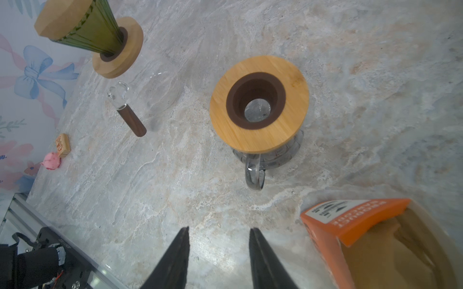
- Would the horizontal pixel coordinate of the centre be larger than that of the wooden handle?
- Yes
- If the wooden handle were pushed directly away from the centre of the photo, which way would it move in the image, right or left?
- Left
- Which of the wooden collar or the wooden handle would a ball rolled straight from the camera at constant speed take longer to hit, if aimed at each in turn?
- The wooden handle
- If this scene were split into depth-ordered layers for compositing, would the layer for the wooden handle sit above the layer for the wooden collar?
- No
